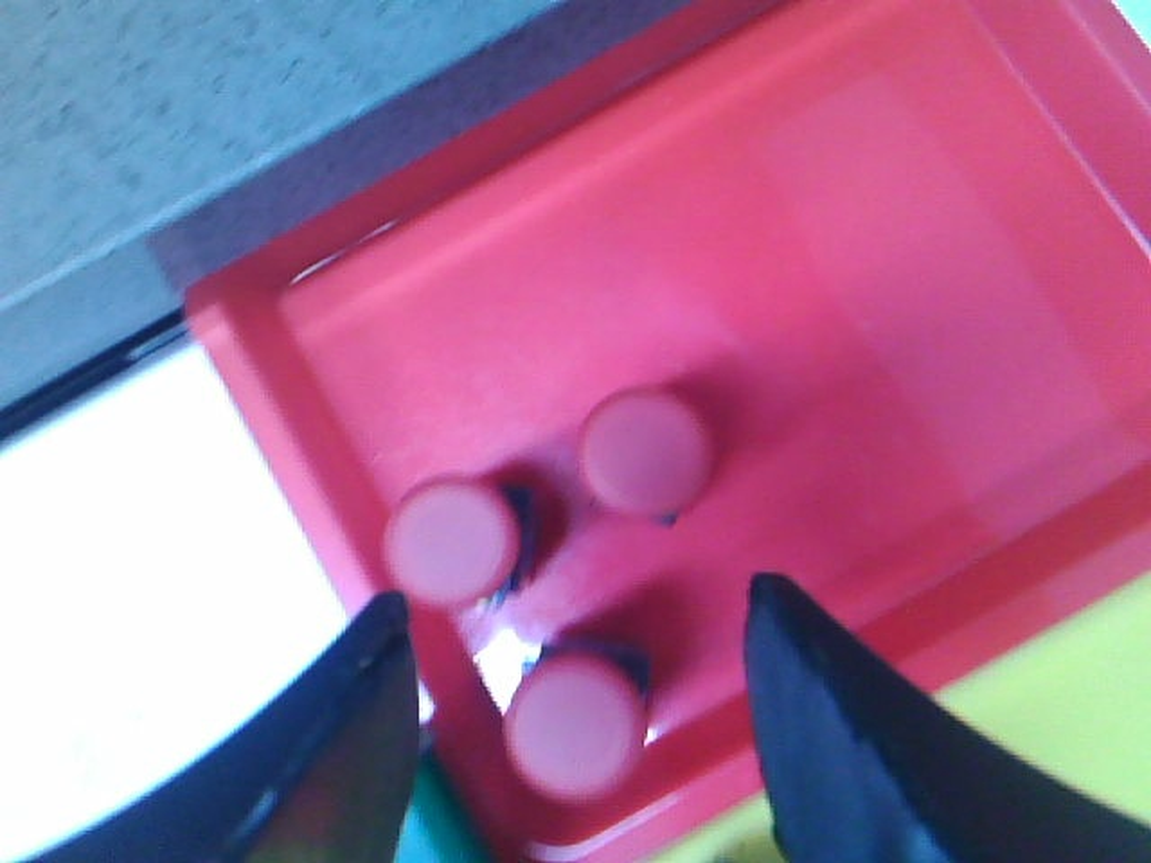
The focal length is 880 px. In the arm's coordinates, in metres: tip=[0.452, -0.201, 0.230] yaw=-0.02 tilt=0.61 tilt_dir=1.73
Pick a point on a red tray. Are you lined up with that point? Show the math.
Red tray: at (856, 229)
Where the gripper would land if lowered vertically: (655, 634)
Gap right in the picture ~ 0.082 m
Gap up in the picture ~ 0.144 m
Picture right, in the arm's axes = (cos(yaw), sin(yaw)) = (cos(-0.02), sin(-0.02)) = (1.000, -0.020)
Picture up, in the arm's axes = (-sin(yaw), cos(yaw)) = (0.020, 1.000)
Move = gap right * picture right + gap up * picture up = 0.082 * (1.000, -0.020) + 0.144 * (0.020, 1.000) = (0.085, 0.142) m
Goal = tip + move = (0.452, -0.201) + (0.085, 0.142) = (0.537, -0.059) m
Distance to move = sqrt(0.085**2 + 0.142**2) = 0.165 m
Lined up (within 0.02 m)? 0.165 >= 0.02, so no
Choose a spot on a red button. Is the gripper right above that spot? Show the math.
Red button: at (578, 718)
Where the gripper would land if lowered vertically: (655, 634)
Gap right in the picture ~ -0.019 m
Gap up in the picture ~ -0.020 m
Picture right, in the arm's axes = (cos(yaw), sin(yaw)) = (cos(-0.02), sin(-0.02)) = (1.000, -0.020)
Picture up, in the arm's axes = (-sin(yaw), cos(yaw)) = (0.020, 1.000)
Move = gap right * picture right + gap up * picture up = -0.019 * (1.000, -0.020) + (-0.020) * (0.020, 1.000) = (-0.019, -0.020) m
Goal = tip + move = (0.452, -0.201) + (-0.019, -0.020) = (0.433, -0.221) m
Distance to move = sqrt((-0.019)**2 + (-0.020)**2) = 0.028 m
Lined up (within 0.02 m)? 0.028 >= 0.02, so no
